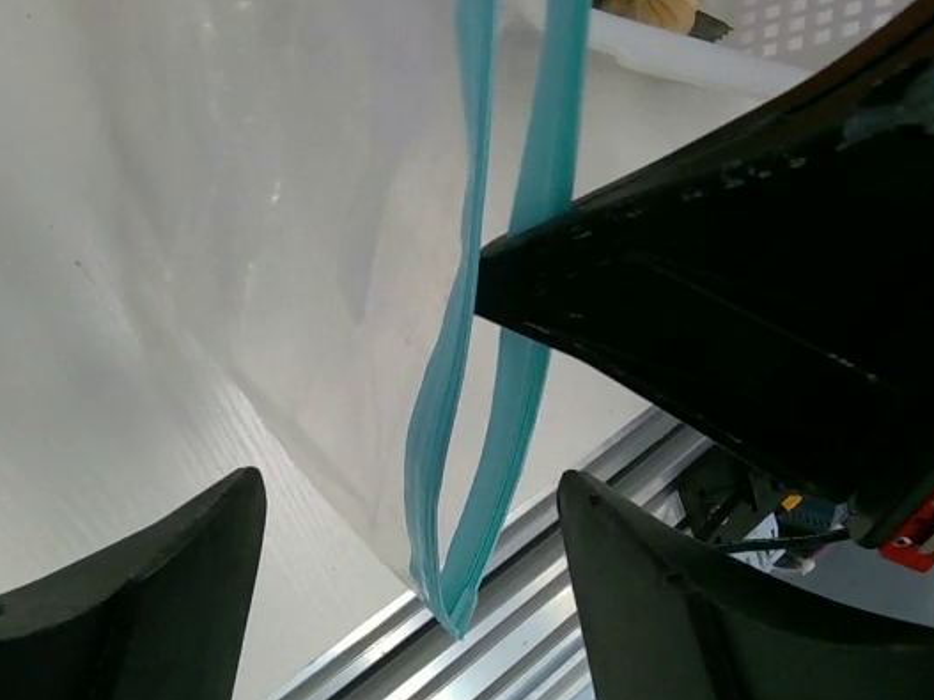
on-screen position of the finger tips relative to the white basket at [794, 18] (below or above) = below
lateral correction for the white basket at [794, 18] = right
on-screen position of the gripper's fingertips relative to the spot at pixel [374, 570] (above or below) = above
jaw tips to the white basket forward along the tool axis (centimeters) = 33
